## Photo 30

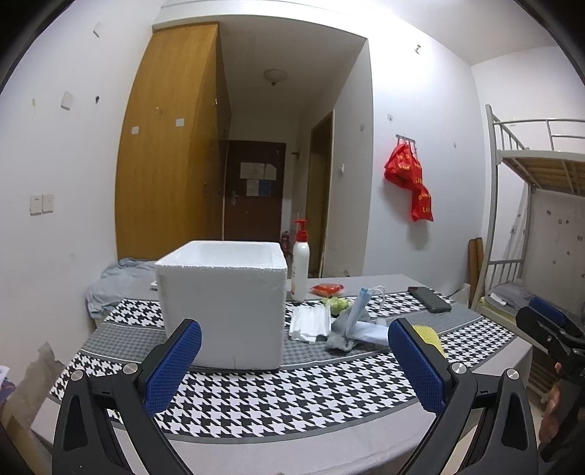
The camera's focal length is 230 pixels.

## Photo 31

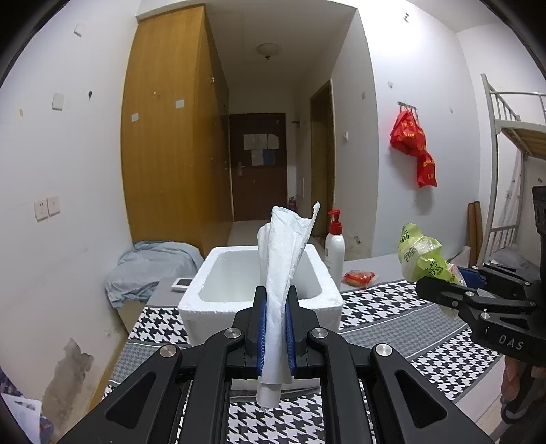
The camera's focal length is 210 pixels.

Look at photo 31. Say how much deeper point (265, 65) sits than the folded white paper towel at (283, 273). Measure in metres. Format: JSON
{"value_m": 2.138}
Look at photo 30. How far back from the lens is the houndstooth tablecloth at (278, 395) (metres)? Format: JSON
{"value_m": 0.255}
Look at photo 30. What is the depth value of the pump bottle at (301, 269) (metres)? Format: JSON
{"value_m": 0.530}
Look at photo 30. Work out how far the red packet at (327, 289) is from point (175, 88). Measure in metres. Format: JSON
{"value_m": 1.666}
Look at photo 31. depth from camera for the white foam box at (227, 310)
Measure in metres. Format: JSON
{"value_m": 0.193}
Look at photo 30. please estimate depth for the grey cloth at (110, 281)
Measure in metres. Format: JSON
{"value_m": 1.025}
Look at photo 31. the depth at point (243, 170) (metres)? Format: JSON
{"value_m": 3.705}
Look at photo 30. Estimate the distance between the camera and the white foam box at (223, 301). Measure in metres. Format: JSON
{"value_m": 0.267}
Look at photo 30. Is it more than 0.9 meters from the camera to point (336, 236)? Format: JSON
{"value": true}
